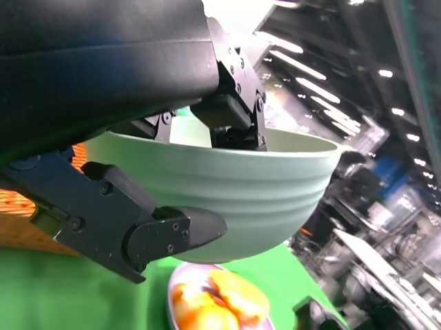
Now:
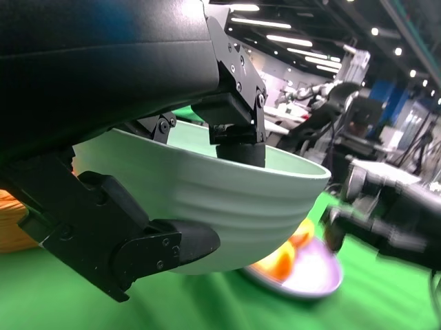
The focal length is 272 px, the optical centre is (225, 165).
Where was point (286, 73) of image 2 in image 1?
[303, 117]
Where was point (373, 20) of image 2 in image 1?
[398, 100]
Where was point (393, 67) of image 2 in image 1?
[402, 149]
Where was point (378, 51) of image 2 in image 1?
[393, 131]
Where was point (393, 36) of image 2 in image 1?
[410, 121]
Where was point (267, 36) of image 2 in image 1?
[297, 78]
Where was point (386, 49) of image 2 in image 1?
[400, 130]
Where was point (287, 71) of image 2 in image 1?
[304, 116]
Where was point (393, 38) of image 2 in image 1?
[410, 124]
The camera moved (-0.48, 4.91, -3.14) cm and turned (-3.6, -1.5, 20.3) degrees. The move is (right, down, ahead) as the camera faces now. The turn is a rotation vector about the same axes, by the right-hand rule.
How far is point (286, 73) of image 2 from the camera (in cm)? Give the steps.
Match in image 1: (303, 117)
Lens distortion: small
Without the rotation = (303, 117) rotated by (3.6, 1.5, -20.3) degrees = (287, 73)
Shift in x = 287 − 286 = 1 px, too small to triangulate
Depth ≈ 528.2 cm
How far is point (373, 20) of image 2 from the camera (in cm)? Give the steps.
Match in image 1: (398, 100)
Lens distortion: small
Without the rotation = (398, 100) rotated by (3.6, 1.5, -20.3) degrees = (374, 21)
Shift in x = 374 − 373 = 1 px, too small to triangulate
Depth ≈ 428.4 cm
